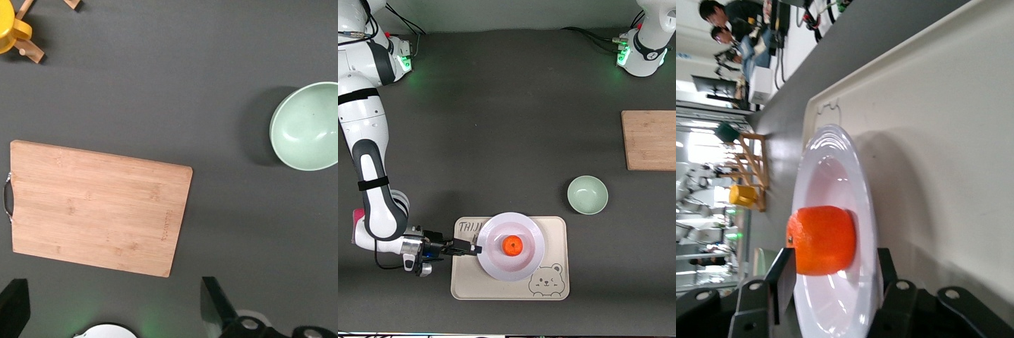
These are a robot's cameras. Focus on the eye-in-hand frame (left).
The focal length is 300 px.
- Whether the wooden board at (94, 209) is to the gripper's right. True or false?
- false
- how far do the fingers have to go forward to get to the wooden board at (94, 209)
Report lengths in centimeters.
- 39.5 cm
